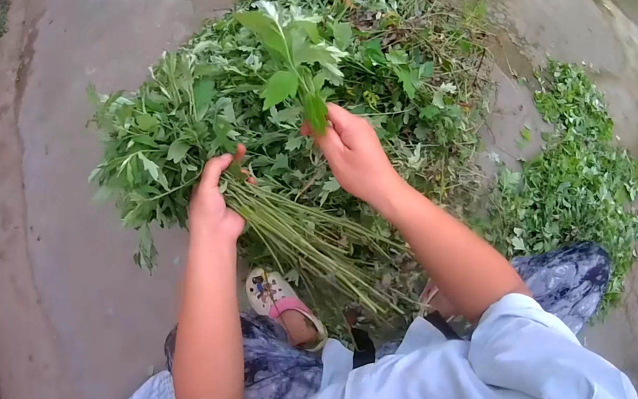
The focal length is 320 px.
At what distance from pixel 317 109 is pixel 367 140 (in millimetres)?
58

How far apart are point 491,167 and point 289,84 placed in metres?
0.841

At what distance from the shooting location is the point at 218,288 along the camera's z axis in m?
0.312

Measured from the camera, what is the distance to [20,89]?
3.356 feet

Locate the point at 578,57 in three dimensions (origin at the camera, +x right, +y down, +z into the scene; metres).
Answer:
(1.234, -0.620, 0.998)

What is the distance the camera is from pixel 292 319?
0.686 m

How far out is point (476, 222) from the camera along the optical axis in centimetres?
80.1

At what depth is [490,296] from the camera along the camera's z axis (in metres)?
0.306

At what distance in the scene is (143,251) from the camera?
0.392m

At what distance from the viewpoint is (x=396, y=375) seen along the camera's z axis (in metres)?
0.273

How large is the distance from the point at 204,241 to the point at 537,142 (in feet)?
3.549

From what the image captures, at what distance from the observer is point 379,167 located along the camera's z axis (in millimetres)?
302

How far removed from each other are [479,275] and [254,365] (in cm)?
30.1

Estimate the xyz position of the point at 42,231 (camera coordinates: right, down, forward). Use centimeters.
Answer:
(-97.4, 14.4, 80.3)

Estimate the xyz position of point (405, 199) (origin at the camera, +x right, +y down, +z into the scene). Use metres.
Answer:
(0.085, 0.001, 0.304)

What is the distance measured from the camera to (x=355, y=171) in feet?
0.988

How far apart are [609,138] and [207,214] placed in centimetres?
144.5
